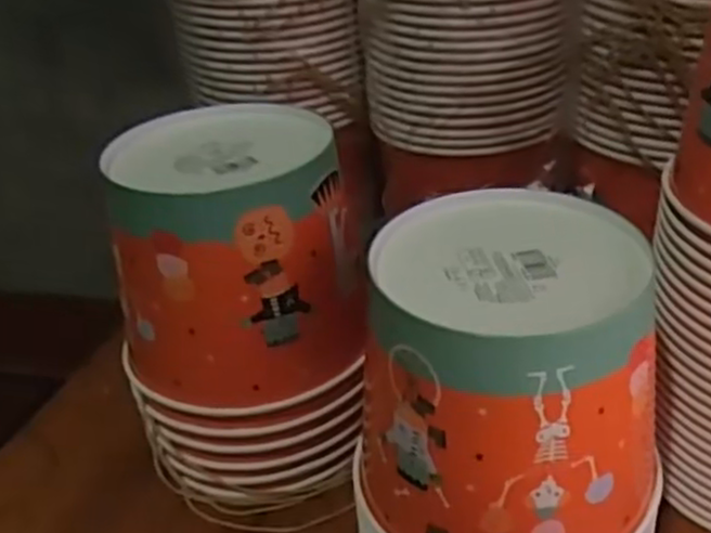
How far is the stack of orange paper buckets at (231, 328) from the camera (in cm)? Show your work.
Edge pixels: (216, 106), (266, 502)
Real span ~ 24.9 cm
Apparent span = sqrt((266 - 216)**2 + (502 - 106)**2) = 399 px
Focal length ~ 790 px
Distance = focal length * real span / apparent span = 790 * 24.9 / 399 = 49.3 cm
